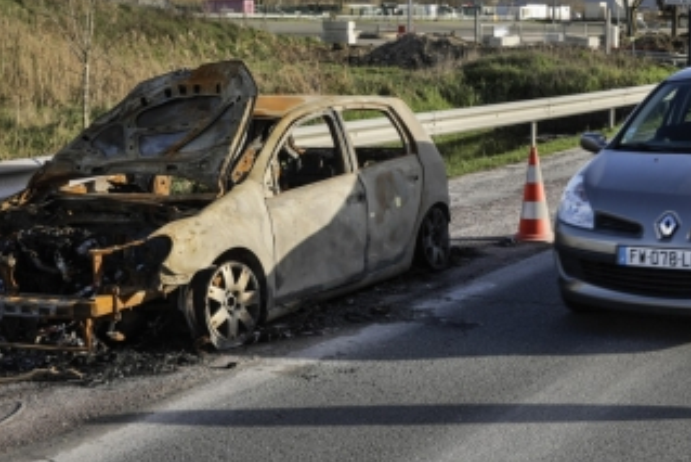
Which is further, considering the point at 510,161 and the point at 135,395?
the point at 510,161

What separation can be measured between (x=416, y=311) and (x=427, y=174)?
4.54ft

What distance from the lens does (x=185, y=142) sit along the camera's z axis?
25.1 feet

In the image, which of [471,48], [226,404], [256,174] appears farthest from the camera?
[471,48]

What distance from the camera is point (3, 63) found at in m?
19.3

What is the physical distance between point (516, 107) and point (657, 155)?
11.2m

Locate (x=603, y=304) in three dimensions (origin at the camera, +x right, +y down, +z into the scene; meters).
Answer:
(1.50, 0.43, 7.20)

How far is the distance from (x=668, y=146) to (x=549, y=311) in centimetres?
132

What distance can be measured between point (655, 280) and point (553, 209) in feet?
18.8

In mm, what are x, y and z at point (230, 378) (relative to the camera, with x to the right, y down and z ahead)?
(-596, 767, 6626)

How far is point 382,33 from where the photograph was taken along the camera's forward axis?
53775mm

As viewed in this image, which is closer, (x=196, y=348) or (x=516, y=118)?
(x=196, y=348)

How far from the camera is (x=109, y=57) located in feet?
66.4

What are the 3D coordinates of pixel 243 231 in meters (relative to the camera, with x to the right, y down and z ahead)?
(-0.58, 0.00, 7.23)

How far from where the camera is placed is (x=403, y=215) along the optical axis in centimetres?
879

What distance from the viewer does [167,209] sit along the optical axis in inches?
283

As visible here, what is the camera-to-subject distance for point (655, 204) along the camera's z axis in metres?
7.01

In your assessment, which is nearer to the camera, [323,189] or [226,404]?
[226,404]

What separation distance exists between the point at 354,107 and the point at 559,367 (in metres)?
2.85

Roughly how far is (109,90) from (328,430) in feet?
43.4

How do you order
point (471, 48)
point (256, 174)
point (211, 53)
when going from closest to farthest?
point (256, 174), point (211, 53), point (471, 48)

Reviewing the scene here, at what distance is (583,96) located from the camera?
20690mm

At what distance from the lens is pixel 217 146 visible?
24.7 ft
